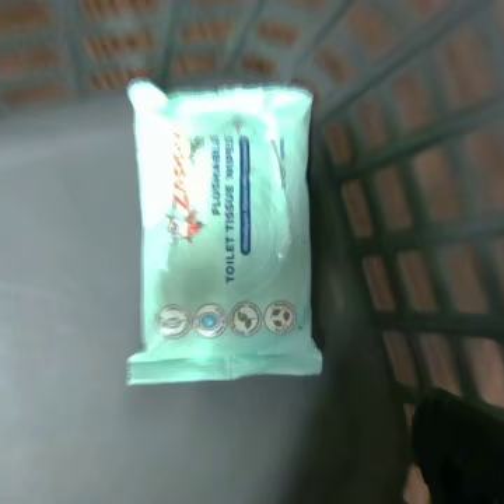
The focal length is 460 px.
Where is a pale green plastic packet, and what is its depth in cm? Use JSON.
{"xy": [223, 139], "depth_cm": 19.7}
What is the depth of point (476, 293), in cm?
16.2
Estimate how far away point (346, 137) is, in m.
0.203
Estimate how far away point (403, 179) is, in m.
0.180
